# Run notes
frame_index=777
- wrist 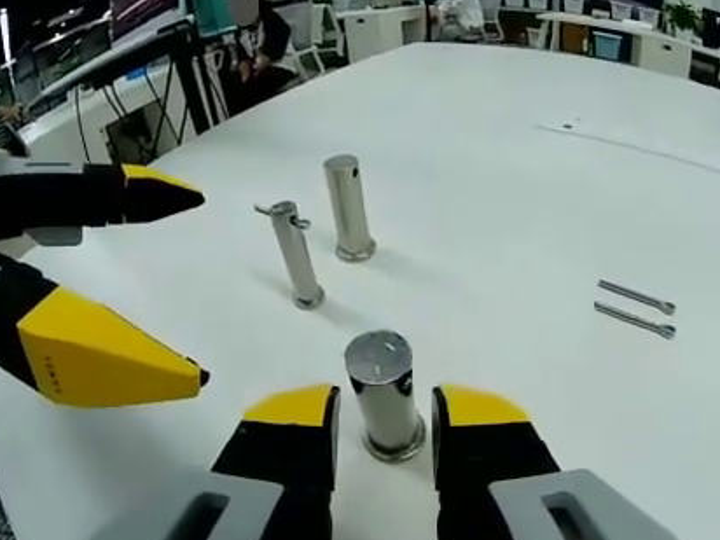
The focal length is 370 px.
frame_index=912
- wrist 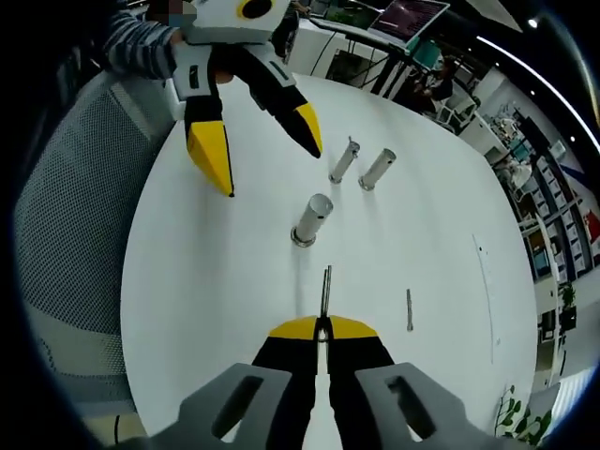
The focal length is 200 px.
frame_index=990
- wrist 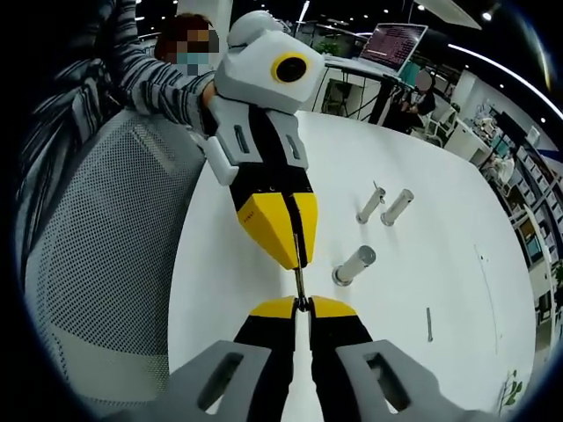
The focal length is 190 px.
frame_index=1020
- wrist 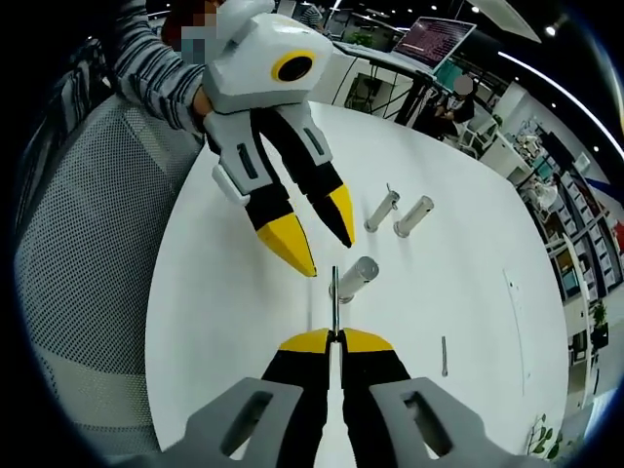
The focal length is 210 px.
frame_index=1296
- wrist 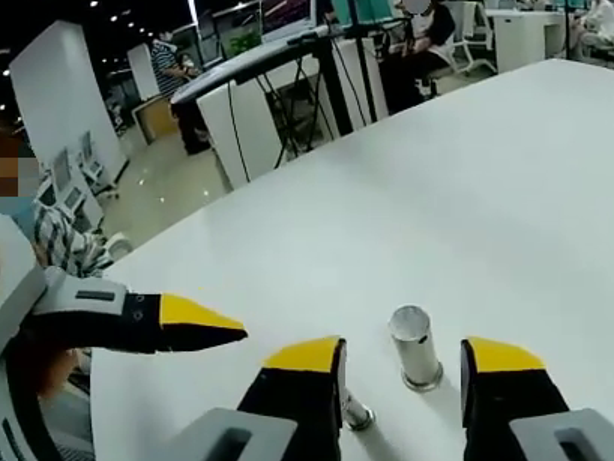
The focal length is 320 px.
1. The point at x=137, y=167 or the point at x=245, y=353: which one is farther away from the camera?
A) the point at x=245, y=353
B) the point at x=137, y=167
B)
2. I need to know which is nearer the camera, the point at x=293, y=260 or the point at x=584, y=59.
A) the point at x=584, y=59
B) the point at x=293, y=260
B)
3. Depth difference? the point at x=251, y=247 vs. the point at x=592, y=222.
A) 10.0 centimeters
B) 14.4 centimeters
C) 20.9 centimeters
B)
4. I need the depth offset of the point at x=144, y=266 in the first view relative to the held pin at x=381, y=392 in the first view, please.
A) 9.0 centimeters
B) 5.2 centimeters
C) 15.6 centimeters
C)
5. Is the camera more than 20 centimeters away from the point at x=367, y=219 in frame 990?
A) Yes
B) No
A)
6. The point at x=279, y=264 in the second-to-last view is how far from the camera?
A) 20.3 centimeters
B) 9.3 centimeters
A)
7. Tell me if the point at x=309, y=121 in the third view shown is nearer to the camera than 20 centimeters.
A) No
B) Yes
A)
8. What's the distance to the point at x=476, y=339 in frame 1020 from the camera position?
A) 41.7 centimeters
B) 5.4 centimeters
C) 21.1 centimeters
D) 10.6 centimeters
C)
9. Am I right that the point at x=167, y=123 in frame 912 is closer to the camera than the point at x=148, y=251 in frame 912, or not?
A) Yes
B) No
B)
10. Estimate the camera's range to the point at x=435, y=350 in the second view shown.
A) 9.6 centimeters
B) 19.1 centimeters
B)
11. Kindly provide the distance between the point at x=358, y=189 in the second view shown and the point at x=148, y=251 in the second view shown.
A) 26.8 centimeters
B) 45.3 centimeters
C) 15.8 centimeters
A)
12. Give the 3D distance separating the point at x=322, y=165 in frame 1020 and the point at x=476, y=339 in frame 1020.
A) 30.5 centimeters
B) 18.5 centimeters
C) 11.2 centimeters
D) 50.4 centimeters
A)
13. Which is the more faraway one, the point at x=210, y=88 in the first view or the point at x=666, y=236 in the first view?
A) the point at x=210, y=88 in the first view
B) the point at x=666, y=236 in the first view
A)
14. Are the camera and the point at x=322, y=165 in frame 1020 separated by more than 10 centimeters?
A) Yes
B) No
A)
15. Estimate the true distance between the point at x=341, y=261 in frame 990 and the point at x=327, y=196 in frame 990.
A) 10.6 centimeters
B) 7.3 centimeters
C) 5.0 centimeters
A)
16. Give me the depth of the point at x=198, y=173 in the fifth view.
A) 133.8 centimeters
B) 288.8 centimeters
B)
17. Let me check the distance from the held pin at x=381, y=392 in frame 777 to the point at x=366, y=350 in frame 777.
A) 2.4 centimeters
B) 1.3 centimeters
B)
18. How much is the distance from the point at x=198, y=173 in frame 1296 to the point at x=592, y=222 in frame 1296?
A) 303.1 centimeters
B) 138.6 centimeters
A)
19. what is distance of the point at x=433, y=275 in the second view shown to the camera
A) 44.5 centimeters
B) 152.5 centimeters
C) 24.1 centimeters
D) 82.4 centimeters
C)
